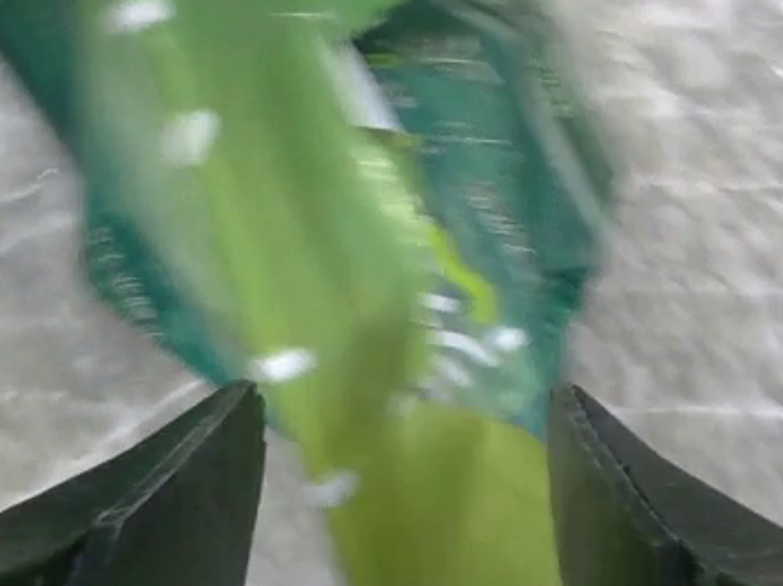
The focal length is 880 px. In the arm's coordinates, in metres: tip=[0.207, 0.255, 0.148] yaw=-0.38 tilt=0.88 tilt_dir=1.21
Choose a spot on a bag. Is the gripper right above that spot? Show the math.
Bag: at (271, 21)
Going straight down, the gripper lands at: (402, 403)
Gap right in the image ≈ -0.016 m
Gap up in the image ≈ 0.057 m
Image right, in the arm's axes = (cos(yaw), sin(yaw)) = (cos(-0.38), sin(-0.38)) = (0.929, -0.371)
Image up, in the arm's axes = (-sin(yaw), cos(yaw)) = (0.371, 0.929)
Move = gap right × image right + gap up × image up = -0.016 × (0.929, -0.371) + 0.057 × (0.371, 0.929) = (0.006, 0.059) m
Target = tip + move = (0.207, 0.255) + (0.006, 0.059) = (0.213, 0.314) m
Length of the move = √(0.006² + 0.059²) = 0.059 m
Lined up (within 0.02 m)? 0.059 ≥ 0.02, so no
